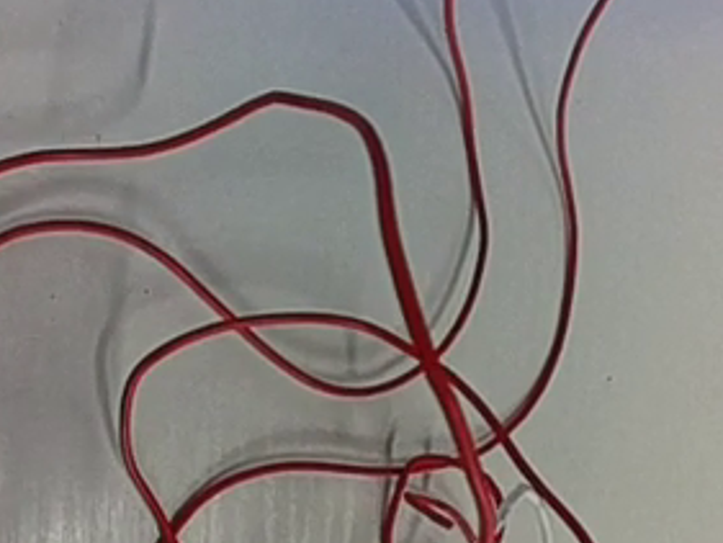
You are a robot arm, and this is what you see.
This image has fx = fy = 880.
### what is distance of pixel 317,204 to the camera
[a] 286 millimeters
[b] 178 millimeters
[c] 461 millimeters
b

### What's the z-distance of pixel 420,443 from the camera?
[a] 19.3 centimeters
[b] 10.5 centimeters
a

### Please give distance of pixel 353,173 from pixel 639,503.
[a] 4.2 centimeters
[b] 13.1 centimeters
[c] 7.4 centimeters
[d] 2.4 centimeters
b

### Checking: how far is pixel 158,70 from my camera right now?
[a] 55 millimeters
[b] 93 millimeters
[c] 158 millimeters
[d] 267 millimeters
c

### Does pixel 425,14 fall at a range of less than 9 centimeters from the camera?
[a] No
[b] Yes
a

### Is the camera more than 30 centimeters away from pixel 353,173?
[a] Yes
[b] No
b

